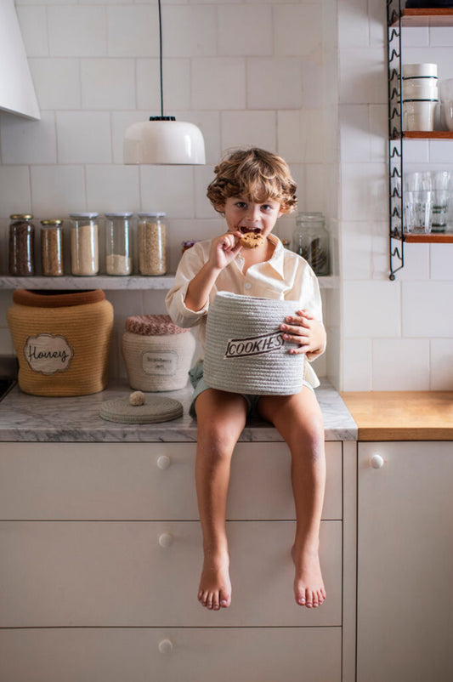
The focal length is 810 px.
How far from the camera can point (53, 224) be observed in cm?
243

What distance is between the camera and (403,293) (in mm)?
2334

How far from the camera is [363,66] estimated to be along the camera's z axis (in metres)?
2.23

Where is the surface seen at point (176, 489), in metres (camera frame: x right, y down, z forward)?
(-0.13, 0.37, 2.04)

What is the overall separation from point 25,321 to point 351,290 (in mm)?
948

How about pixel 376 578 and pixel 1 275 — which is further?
pixel 1 275

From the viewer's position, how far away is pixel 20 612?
2094 millimetres

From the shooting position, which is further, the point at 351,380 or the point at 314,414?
the point at 351,380

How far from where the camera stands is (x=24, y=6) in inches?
95.4

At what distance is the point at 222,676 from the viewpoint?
212 centimetres

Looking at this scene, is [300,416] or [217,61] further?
[217,61]

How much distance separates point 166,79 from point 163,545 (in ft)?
4.51

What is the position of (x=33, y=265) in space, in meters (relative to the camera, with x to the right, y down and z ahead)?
(-0.59, -0.23, 2.48)

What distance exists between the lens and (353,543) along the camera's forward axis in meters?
2.06

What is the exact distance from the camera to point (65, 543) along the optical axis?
6.77 feet

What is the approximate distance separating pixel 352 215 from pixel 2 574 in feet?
4.43

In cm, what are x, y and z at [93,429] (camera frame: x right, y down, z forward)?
(-34, 22, 203)

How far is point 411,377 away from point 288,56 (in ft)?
3.39

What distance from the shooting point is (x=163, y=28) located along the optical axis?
2.43 metres

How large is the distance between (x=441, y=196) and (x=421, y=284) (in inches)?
10.8

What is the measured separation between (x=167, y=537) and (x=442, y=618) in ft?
2.44
